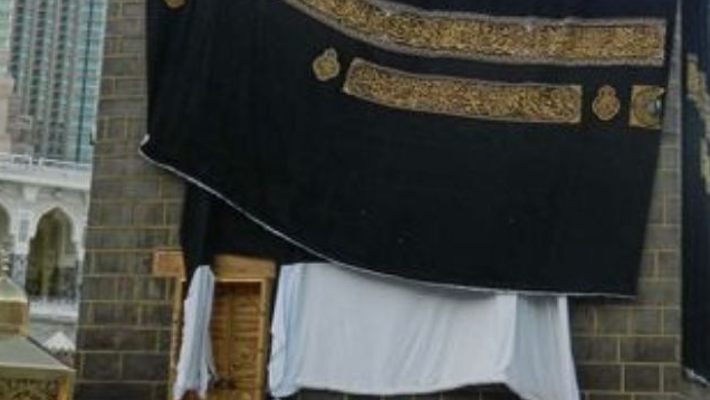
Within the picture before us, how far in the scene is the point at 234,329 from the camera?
1041 cm

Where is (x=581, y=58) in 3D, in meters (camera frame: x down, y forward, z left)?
(-1.04, 9.85, -1.66)

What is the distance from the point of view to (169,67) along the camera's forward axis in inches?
419

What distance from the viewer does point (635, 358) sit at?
9520mm

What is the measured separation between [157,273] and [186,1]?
6.99 ft

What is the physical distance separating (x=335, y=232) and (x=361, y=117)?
883mm

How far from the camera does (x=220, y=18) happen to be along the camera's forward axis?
1048cm

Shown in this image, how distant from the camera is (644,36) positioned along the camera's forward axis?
975cm

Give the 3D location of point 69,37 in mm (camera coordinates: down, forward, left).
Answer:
(-7004, 59342, 12238)

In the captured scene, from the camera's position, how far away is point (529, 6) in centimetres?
1005

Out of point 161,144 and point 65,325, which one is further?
point 65,325

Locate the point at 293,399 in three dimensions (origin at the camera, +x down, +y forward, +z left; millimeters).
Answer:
(1490, 10192, 459)

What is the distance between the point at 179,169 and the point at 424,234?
199cm

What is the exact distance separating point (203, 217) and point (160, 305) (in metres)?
0.81

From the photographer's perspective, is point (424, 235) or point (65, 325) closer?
point (424, 235)

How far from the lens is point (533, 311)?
9608mm

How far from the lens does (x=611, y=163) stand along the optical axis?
31.7 feet

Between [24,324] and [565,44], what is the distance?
4.49 meters

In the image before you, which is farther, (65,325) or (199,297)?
(65,325)

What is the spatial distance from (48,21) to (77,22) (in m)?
1.24

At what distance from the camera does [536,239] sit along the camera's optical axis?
31.5ft
